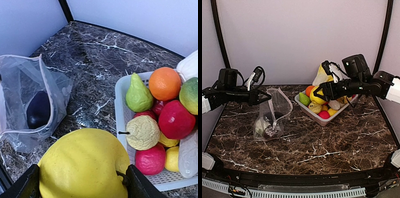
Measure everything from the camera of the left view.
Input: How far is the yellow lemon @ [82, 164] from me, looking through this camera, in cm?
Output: I'd estimate 7.6 cm.
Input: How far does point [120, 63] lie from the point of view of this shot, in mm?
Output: 516 mm from the camera.
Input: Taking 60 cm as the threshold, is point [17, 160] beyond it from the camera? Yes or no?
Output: No
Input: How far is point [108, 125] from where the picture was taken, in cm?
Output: Roughly 41.2 cm.
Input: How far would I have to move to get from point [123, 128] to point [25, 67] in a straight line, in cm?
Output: They're about 22.5 cm apart.
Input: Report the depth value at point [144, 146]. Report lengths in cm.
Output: Looks like 26.0 cm.
